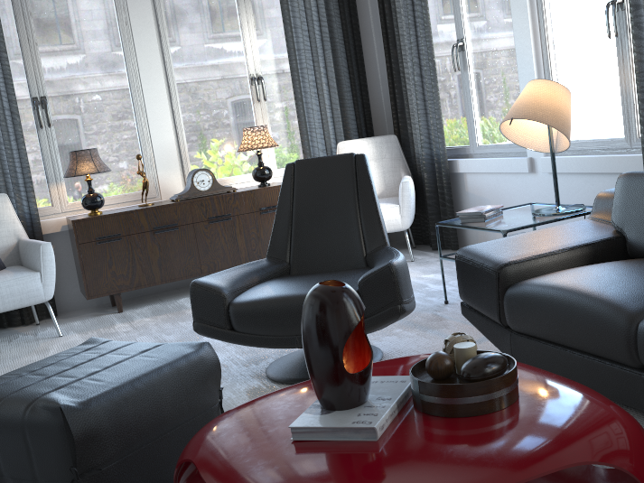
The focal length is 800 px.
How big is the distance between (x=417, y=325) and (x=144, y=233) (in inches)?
81.0

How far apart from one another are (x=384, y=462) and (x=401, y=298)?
1314 millimetres

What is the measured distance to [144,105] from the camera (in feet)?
17.6

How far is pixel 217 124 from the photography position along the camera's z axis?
5572 mm

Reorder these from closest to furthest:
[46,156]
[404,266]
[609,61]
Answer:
[404,266] → [609,61] → [46,156]

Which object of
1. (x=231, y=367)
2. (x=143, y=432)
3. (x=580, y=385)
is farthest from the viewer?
(x=231, y=367)

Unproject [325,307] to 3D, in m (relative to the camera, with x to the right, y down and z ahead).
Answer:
(0.01, 0.14, 1.71)

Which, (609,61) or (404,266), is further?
(609,61)

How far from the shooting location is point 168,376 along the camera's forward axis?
2250 millimetres

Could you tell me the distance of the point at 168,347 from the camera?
2.42 metres

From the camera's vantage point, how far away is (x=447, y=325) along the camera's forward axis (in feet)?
11.6

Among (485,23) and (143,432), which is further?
(485,23)

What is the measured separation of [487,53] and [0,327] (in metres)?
3.43

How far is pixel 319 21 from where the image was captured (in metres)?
5.65

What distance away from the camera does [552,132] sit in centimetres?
355

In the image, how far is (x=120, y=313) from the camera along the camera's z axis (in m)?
4.93

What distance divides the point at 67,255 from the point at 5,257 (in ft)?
1.53

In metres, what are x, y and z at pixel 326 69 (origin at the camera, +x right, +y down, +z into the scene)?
(0.03, -1.23, 5.68)

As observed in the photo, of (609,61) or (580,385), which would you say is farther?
(609,61)

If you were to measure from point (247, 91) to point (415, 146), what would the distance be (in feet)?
4.04

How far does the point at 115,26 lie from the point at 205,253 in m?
1.60

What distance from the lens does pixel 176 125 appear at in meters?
5.44

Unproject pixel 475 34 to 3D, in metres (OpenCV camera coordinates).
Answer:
(0.96, -1.29, 4.92)
